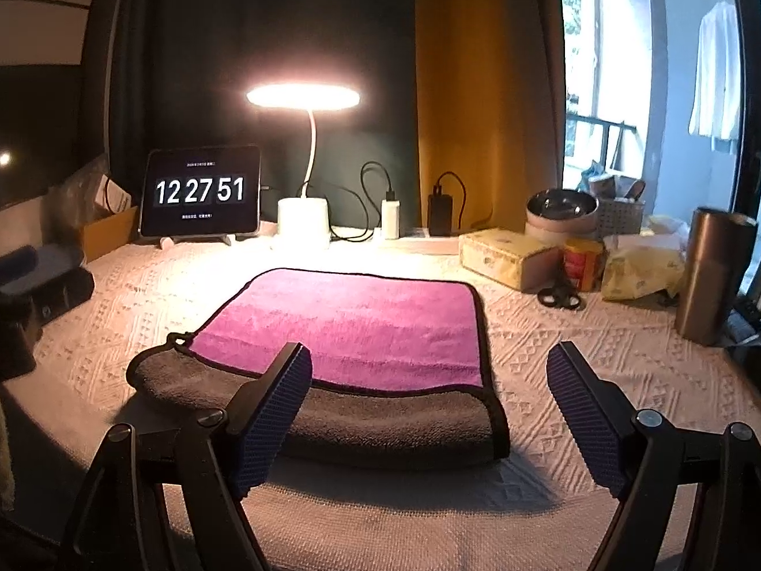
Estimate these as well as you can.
<question>If the wrist rolled 180 degrees so the camera is upside down, would the white desk lamp show up to the left or right of the metal cup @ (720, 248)?
[a] left
[b] right</question>
<answer>b</answer>
<question>Which wording, farther from or closer to, turns 'the metal cup is ___ the lens than the white desk lamp' into a correct statement?
[a] farther from
[b] closer to</question>
<answer>b</answer>
<question>From which side should air be blown at the tablet clock to move it away from the photo's middle, left or right?
[a] right
[b] left</question>
<answer>a</answer>
<question>In a 1x2 grid whose cells are indexed by decreasing x, which cell contains the metal cup, column 0 or column 1?
[a] column 0
[b] column 1</question>
<answer>a</answer>
